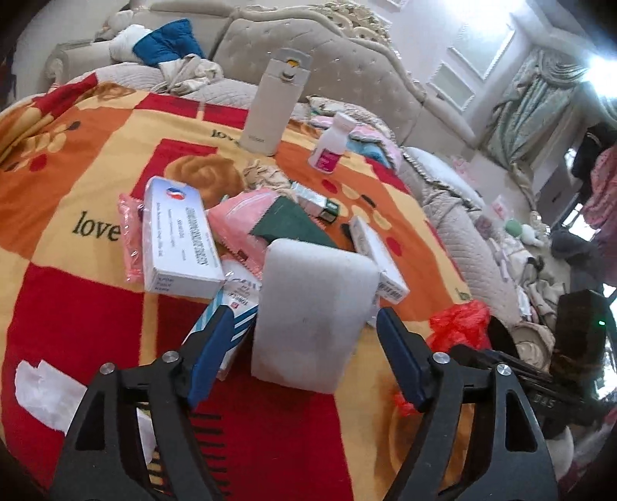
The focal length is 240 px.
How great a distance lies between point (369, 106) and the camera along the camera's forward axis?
4.362 feet

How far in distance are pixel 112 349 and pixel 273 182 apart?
0.694ft

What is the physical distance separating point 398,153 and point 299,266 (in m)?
1.15

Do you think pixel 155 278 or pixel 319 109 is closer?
pixel 155 278

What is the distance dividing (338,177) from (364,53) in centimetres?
139.2

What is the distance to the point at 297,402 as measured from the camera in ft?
0.46

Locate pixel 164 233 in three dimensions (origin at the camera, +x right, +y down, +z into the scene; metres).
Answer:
(-0.086, -0.011, 0.127)

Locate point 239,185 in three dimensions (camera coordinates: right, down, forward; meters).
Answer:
(-0.079, -0.079, 0.270)

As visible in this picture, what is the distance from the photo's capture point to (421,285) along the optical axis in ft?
0.97

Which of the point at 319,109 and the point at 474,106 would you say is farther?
the point at 474,106

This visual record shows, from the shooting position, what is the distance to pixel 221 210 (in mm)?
172

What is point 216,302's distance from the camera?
0.449ft

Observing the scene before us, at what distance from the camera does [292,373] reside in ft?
0.42

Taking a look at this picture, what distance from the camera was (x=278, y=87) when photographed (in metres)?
0.27

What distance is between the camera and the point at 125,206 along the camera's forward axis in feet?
0.49

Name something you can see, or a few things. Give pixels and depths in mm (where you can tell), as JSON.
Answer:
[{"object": "thermos", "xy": [270, 104], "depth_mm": 287}, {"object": "pink packet", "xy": [235, 220], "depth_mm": 169}, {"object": "pill bottle", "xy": [330, 145], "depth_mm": 362}, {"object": "white foam block", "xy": [314, 312], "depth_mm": 118}, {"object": "blanket", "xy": [77, 316]}]

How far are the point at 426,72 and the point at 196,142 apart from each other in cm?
198.4

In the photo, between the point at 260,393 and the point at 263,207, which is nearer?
the point at 260,393
